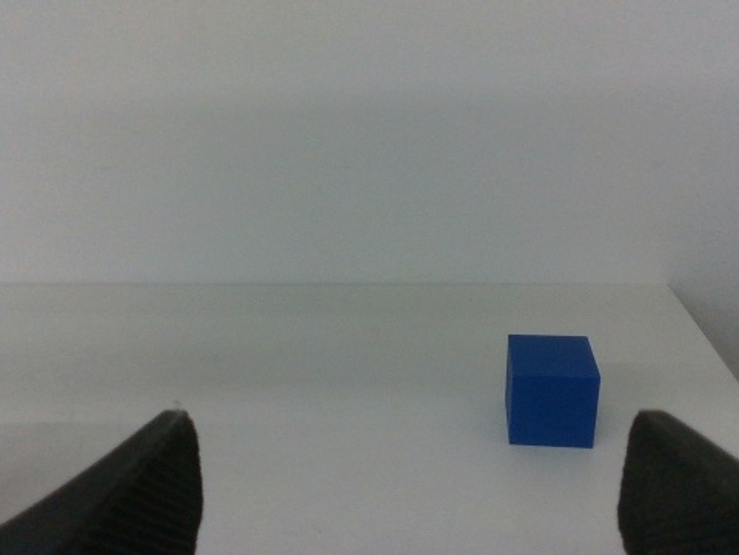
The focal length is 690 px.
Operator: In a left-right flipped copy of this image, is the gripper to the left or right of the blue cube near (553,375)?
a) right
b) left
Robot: a
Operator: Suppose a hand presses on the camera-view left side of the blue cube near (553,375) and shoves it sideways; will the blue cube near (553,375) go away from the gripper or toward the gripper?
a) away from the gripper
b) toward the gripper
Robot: a
